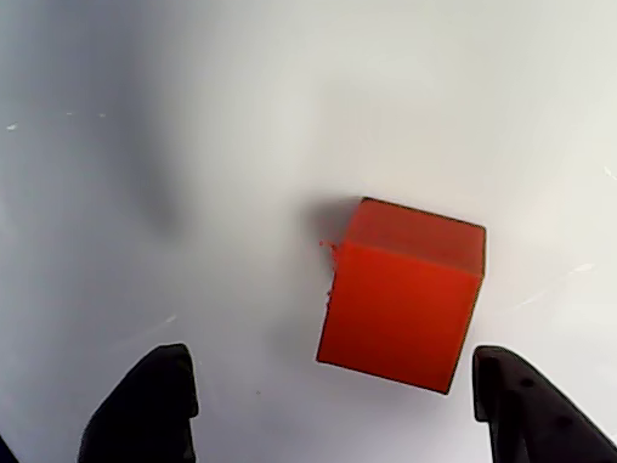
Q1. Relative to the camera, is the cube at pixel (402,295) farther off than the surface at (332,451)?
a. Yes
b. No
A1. b.

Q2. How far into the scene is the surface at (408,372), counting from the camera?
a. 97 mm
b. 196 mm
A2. a.

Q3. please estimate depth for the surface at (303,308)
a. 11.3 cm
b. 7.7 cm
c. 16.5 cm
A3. a.

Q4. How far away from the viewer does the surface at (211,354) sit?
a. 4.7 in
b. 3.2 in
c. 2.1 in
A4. a.

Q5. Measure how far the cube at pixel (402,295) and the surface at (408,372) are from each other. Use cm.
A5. 1.2 cm

